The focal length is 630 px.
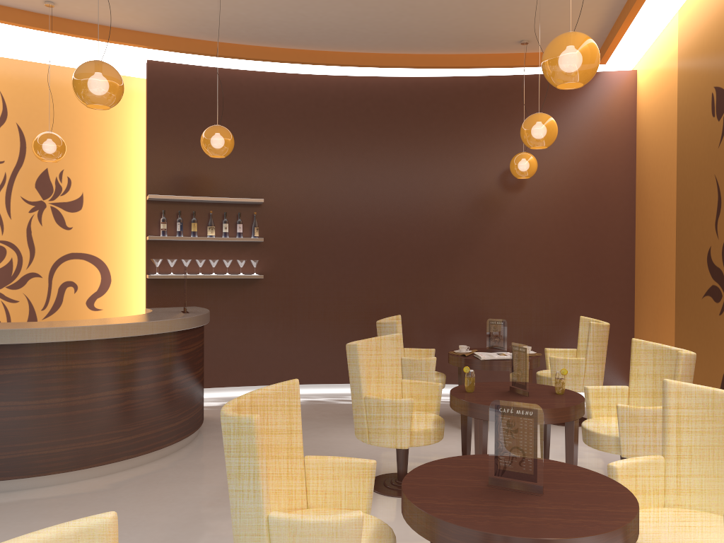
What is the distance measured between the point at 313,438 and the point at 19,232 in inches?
164

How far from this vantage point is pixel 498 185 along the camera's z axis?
7480 mm

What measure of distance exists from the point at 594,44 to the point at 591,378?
3549 millimetres

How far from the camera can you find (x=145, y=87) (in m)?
7.68

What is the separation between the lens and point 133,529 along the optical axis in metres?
3.61

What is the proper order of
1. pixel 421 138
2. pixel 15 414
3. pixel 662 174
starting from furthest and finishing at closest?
pixel 421 138, pixel 662 174, pixel 15 414

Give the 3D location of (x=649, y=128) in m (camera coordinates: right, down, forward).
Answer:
(3.06, -1.53, 6.69)

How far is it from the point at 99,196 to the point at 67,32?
6.19 ft

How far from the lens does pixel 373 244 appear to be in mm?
7554

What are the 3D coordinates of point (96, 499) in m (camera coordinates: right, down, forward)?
(-1.72, 1.48, 4.07)

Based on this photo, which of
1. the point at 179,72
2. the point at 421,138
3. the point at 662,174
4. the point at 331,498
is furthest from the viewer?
the point at 421,138

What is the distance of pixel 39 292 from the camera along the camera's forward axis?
7.12 metres

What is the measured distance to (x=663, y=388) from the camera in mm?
2878

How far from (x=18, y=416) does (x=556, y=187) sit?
5.92m

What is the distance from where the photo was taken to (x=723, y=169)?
4.64 metres

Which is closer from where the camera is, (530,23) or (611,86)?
(530,23)

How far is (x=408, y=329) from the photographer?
7.57 m

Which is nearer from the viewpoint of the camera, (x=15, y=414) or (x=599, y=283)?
(x=15, y=414)

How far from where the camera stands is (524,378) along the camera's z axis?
4134 mm

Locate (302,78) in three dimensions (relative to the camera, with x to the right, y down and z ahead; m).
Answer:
(-0.71, -2.29, 7.45)

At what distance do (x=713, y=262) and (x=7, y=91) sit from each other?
7214 mm

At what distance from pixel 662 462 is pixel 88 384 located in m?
3.64
